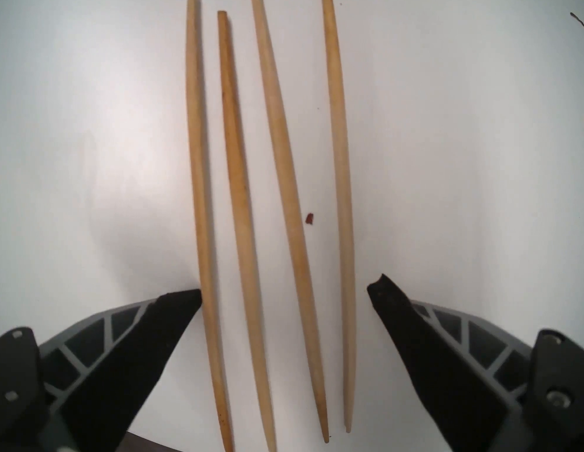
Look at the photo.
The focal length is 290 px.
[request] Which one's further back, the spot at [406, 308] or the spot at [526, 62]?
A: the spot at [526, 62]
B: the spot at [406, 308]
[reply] A
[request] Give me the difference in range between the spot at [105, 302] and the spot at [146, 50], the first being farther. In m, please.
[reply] 0.023 meters.
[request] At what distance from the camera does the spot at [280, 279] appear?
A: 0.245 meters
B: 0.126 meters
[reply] B
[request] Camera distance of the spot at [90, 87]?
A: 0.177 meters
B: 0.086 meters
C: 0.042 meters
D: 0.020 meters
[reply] B
